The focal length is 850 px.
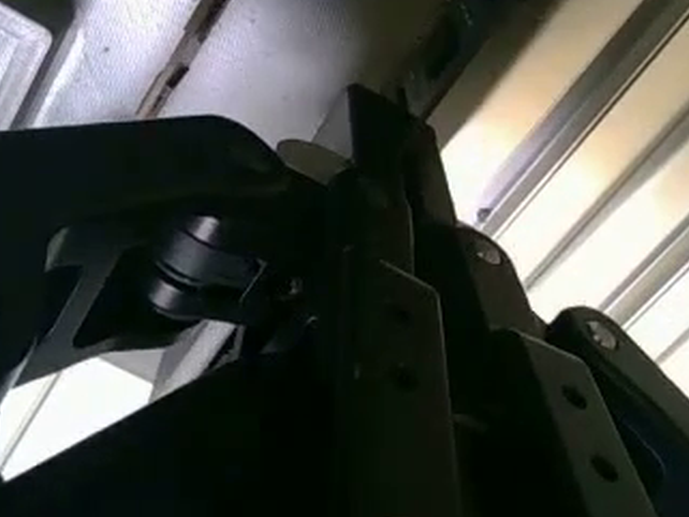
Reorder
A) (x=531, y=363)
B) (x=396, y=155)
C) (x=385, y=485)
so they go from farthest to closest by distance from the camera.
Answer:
(x=396, y=155)
(x=531, y=363)
(x=385, y=485)

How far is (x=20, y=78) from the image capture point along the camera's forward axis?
0.487 ft

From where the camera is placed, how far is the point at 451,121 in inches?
6.46

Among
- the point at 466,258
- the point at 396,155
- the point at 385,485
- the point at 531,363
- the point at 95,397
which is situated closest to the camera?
the point at 385,485

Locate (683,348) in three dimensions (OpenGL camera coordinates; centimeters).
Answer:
(7.9, -2.1, -20.0)

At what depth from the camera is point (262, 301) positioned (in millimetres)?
112

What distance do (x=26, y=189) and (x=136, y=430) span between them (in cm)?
2.9

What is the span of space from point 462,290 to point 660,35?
8.0 centimetres

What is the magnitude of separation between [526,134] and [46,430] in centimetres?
14.0

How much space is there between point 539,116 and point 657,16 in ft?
0.095

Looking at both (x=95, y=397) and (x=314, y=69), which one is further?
(x=95, y=397)

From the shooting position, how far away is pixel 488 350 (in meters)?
0.100

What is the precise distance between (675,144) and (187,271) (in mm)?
110

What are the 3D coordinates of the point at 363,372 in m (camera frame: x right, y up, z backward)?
(0.002, -0.010, -0.080)

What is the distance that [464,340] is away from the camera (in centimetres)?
10.5

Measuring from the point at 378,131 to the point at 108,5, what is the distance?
5.4 centimetres

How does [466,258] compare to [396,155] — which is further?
[396,155]

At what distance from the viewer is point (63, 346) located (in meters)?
0.098

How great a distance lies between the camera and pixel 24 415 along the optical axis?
0.711ft

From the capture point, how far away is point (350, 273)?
0.093 meters

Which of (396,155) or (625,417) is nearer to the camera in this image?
(625,417)

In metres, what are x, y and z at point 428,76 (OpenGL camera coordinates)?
(0.016, 0.034, -0.156)

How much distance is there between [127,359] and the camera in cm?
20.3
